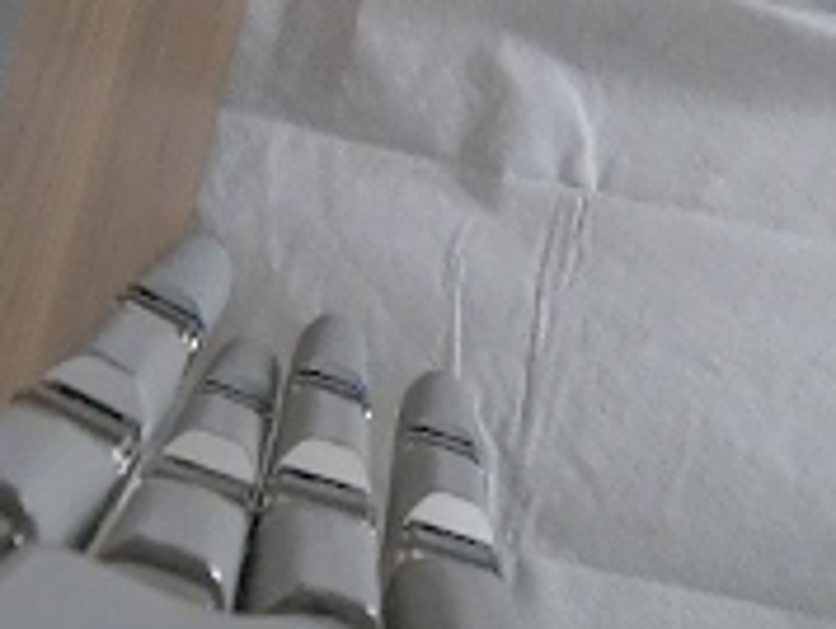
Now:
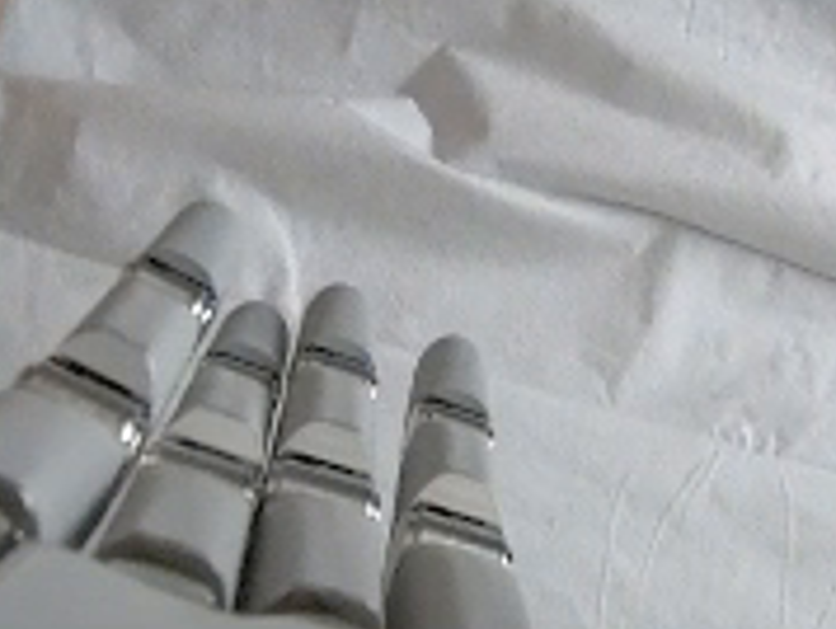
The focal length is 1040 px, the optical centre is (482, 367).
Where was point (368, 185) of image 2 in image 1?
[667, 33]
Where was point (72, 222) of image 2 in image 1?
[360, 108]
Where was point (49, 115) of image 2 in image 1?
out of view
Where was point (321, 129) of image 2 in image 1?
out of view
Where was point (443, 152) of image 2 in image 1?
out of view
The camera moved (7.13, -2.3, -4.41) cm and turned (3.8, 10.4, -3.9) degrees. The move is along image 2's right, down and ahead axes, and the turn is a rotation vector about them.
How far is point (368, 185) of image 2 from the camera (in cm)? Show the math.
In image 1: (667, 33)
Lens distortion: small, but non-square pixels can throw off triangulation
Depth by eye: about 61.1 cm
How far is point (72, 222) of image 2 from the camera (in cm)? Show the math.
In image 1: (360, 108)
Lens distortion: small, but non-square pixels can throw off triangulation
Depth by eye: about 56.9 cm
